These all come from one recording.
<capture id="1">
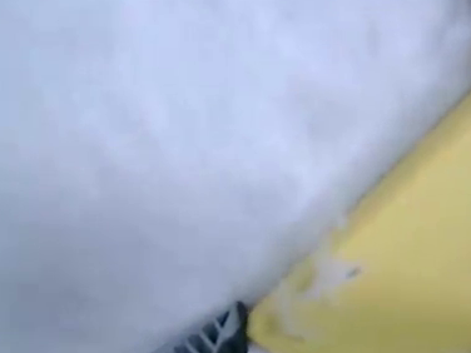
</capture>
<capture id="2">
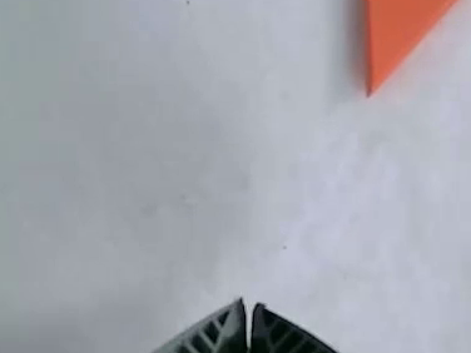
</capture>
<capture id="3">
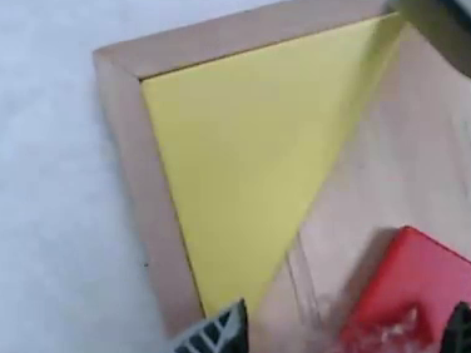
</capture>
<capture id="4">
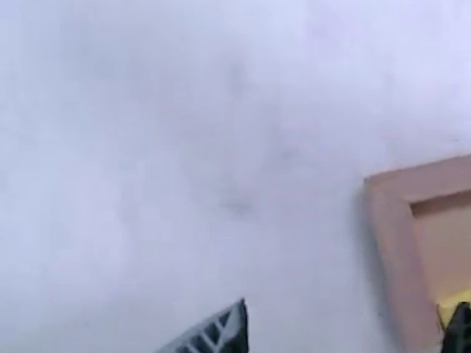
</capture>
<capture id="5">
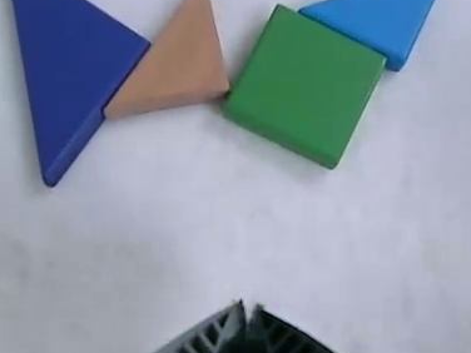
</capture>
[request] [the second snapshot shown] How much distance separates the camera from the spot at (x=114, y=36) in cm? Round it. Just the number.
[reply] 16
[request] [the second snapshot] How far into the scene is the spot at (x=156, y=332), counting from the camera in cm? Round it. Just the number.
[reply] 15
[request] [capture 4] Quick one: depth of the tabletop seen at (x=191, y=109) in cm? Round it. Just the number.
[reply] 17
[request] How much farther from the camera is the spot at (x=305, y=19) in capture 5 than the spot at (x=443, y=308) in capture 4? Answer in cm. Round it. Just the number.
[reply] 2
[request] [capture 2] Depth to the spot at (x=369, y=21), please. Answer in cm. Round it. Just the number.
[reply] 14
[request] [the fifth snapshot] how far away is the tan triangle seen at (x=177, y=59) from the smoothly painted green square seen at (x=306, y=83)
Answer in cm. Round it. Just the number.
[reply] 4
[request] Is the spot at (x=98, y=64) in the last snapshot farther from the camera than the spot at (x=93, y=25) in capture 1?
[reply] Yes.
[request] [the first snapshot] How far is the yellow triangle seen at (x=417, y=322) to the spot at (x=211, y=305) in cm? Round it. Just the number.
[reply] 5
